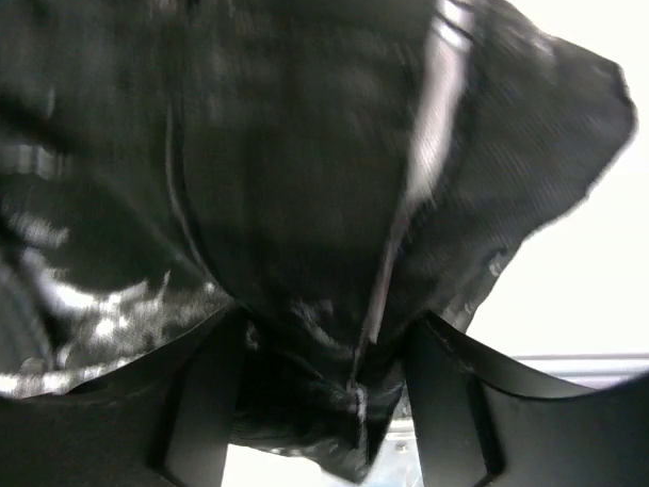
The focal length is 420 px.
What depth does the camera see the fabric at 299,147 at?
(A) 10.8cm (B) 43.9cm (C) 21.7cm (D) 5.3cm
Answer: A
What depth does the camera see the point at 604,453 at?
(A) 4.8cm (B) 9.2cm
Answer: A
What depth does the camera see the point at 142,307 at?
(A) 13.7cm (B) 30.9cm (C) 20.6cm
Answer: A
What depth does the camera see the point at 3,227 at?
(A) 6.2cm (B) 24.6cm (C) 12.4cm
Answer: C
